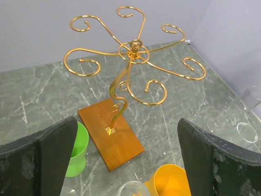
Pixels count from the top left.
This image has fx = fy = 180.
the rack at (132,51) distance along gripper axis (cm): 17.6
